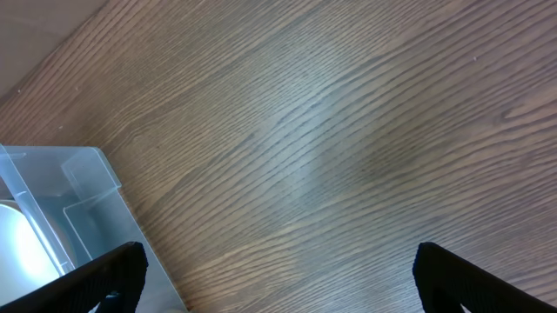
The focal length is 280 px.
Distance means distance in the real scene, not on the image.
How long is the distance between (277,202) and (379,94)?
0.174m

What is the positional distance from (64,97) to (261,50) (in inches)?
11.95

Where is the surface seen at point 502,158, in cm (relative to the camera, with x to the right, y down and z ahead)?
(23.7, 0.3, 29.2)

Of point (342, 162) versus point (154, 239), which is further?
point (154, 239)

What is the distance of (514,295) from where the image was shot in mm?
60

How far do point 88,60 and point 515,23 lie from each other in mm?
512

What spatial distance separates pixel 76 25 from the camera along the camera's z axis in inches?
15.15

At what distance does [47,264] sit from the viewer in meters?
0.403

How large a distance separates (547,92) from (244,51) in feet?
1.048

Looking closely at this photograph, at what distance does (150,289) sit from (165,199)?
142 millimetres

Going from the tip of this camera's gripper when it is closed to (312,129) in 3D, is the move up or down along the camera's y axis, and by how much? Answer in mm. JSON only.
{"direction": "up", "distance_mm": 65}

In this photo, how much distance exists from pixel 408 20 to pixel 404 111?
96 millimetres

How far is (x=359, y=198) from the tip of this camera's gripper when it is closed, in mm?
256

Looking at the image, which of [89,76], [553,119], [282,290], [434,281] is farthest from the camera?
[89,76]

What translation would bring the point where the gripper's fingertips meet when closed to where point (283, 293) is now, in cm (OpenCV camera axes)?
(1.0, 14.6, 27.3)

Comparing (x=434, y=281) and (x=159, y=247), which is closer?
(x=434, y=281)

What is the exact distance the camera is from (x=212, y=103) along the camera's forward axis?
358mm

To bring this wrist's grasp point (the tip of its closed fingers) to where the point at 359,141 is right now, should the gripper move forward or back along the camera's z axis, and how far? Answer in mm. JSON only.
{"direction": "forward", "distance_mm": 228}

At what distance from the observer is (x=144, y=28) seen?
1.202 ft

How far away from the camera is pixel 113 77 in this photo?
0.386 metres

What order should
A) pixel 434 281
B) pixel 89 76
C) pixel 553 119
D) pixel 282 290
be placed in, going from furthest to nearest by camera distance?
pixel 89 76
pixel 282 290
pixel 553 119
pixel 434 281

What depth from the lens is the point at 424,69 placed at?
11.76 inches

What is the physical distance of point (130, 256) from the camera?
0.087 meters

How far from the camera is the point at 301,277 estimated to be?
1.178ft

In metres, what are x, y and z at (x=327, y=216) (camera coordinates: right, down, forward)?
(0.062, 0.075, 0.342)

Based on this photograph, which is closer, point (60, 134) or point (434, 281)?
point (434, 281)

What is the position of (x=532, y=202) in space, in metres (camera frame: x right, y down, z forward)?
(0.266, 0.049, 0.291)
